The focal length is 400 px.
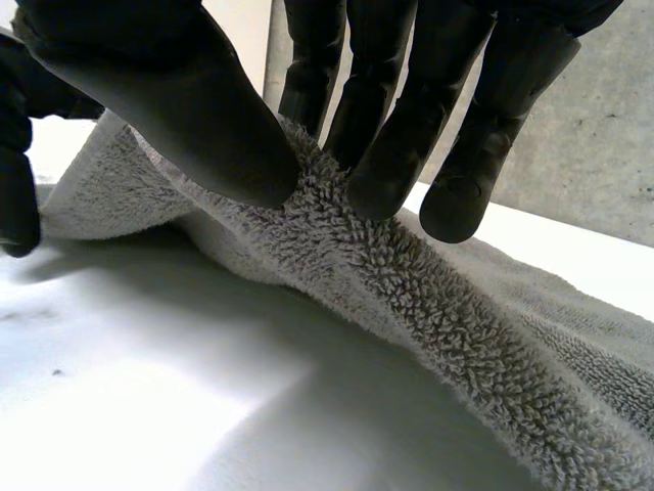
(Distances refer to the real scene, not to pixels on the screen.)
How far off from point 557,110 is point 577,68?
0.063 m

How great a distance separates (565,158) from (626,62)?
142mm

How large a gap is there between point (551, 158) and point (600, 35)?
0.577ft

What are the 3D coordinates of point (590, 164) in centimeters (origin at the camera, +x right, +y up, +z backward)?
(40.1, 11.7, -60.0)

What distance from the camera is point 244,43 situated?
0.881m

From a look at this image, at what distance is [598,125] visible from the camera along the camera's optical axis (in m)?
0.584

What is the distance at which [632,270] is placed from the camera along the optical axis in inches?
19.49

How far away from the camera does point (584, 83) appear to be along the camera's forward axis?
585 millimetres

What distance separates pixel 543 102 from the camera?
62.1cm

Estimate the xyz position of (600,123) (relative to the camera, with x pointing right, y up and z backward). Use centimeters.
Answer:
(40.5, 17.4, -58.3)

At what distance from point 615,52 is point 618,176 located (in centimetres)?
17.2

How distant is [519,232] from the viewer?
573mm

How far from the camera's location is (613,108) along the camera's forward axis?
22.44 inches

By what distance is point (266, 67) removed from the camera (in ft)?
3.102

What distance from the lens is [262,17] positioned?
2.954 feet

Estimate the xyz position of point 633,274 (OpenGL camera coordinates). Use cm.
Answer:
(37.8, -4.0, -48.6)
